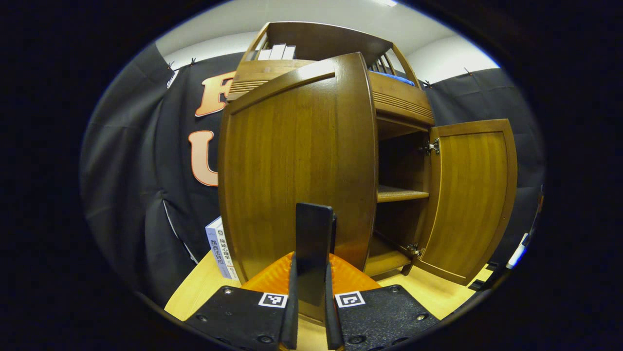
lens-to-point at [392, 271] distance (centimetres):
42.3
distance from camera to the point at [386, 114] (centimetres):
31.5
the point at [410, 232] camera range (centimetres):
43.1
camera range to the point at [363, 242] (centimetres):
12.8
